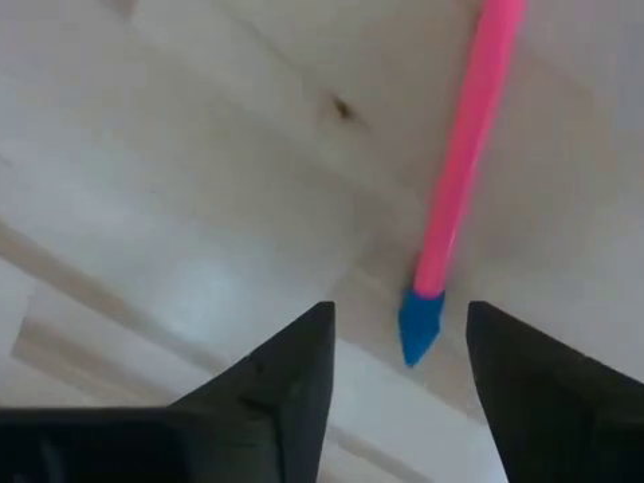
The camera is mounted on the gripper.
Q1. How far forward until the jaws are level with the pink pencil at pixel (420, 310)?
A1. The pink pencil at pixel (420, 310): 1.2 cm.

